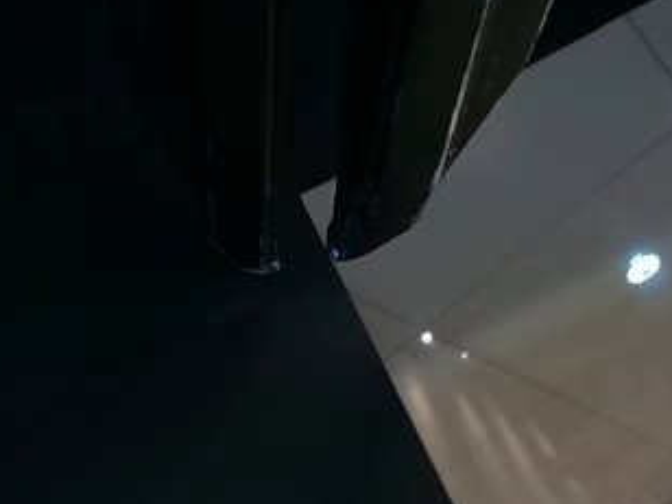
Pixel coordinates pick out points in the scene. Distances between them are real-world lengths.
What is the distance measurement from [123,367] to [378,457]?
3.1cm

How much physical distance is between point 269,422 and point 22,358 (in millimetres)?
29

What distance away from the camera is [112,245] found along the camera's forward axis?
10.4cm

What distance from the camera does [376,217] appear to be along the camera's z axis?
0.090 metres

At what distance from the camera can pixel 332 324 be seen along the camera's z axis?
0.106 m

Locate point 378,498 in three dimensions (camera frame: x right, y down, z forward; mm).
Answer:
(5, 28, 95)

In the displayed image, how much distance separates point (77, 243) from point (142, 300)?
11mm

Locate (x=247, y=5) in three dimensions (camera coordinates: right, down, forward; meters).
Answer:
(-0.007, -0.019, 0.068)

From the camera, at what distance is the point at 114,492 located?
9.0 centimetres

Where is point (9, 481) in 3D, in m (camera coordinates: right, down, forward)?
(-0.035, 0.025, 0.089)

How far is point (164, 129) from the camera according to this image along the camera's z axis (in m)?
0.082

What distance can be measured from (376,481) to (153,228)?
0.134 feet

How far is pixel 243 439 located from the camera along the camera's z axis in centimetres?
9.6

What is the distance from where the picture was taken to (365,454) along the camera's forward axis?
9.8 cm

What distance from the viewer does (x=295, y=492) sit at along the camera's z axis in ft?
0.309

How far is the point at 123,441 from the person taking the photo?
3.66 inches
